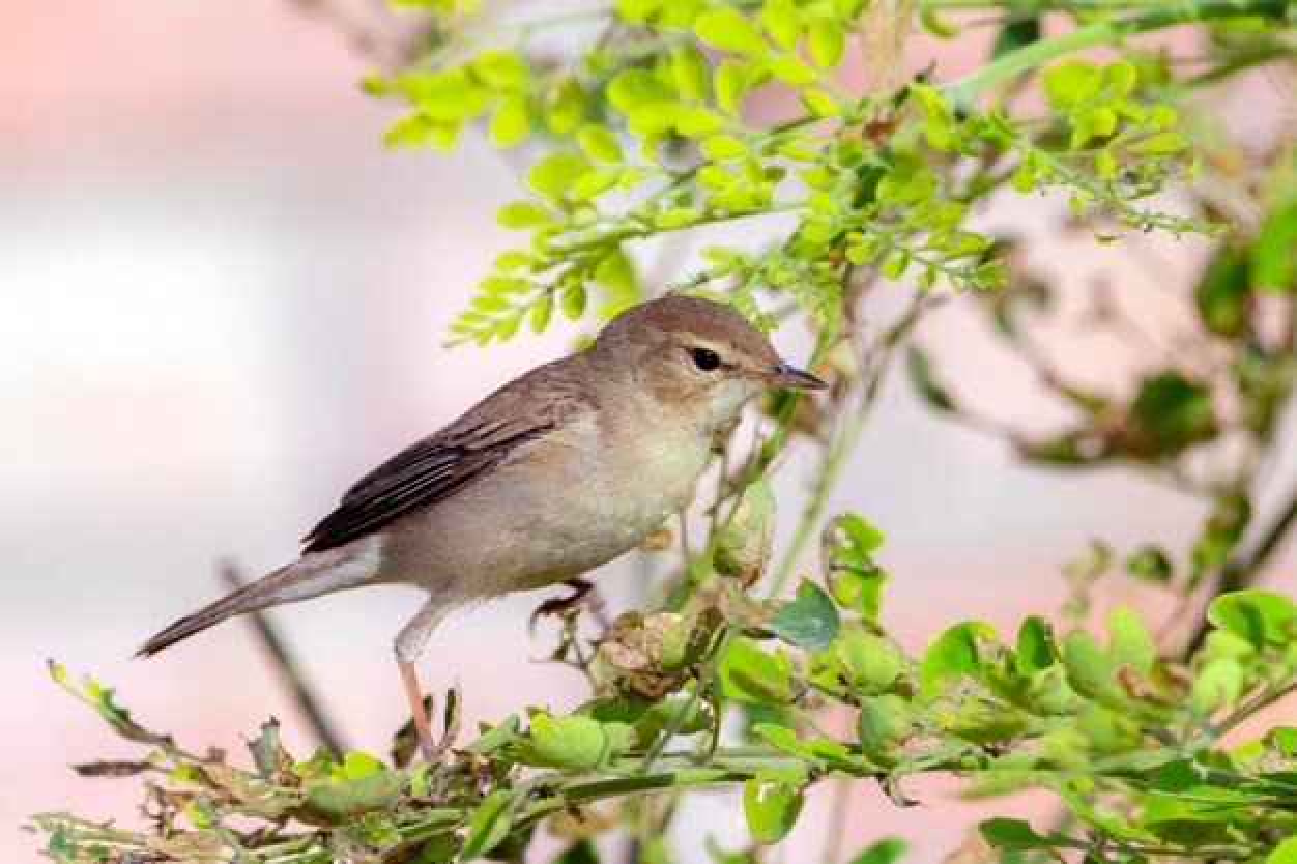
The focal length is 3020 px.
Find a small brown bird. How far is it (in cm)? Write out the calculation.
Pixel: (531, 477)
Edge pixels: (139, 651), (767, 340)
Apparent span = sqrt((767 - 139)^2 + (651 - 340)^2) = 701 px
Actual span: about 11.5 cm
Depth = focal length * actual span / apparent span = 3020 * 11.5 / 701 = 49.5 cm
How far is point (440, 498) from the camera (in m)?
0.51
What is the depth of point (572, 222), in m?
0.40
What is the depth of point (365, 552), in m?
0.51
